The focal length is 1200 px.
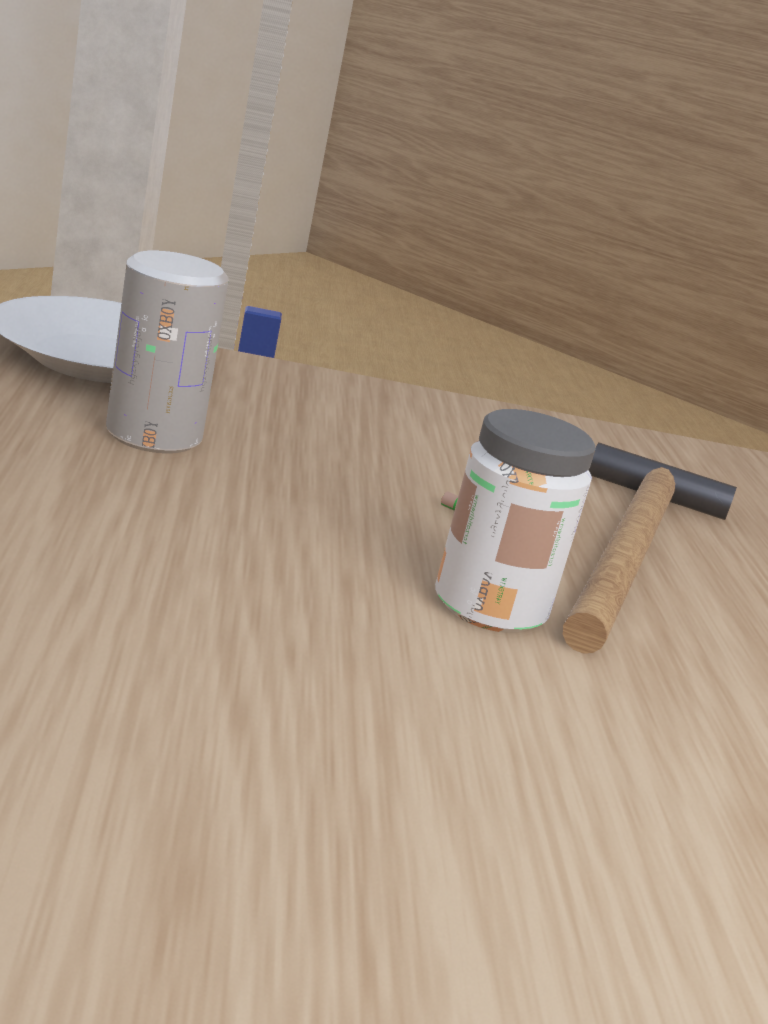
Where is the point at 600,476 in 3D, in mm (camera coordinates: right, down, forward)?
(169, -28, 936)

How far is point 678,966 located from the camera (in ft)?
1.52

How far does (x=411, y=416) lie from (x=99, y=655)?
465 mm

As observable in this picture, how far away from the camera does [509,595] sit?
0.66m

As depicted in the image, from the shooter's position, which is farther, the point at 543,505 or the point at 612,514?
the point at 612,514

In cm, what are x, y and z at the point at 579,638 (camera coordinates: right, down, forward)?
(10.9, 7.1, 67.2)

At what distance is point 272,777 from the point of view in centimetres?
51.5

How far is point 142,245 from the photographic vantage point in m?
2.81

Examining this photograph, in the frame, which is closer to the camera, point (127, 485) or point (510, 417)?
point (510, 417)

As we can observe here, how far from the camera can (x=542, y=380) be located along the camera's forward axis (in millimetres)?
3633

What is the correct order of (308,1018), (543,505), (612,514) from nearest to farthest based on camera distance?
(308,1018)
(543,505)
(612,514)

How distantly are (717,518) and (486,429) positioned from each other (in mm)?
340

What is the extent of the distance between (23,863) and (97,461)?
374mm

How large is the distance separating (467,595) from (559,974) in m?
0.26

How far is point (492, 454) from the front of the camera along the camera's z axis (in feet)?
2.12

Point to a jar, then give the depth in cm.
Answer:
(515, 520), 64.4 cm

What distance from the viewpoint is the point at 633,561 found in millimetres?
753

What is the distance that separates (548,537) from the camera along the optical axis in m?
0.65
